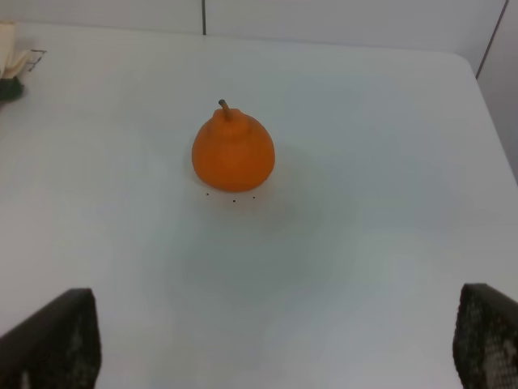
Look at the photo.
> The orange located at (x=233, y=151) — left of the gripper or not? Reply YES or NO.
YES.
> Need depth of the orange located at (x=233, y=151) from the camera. Answer in mm. Just the number.
458
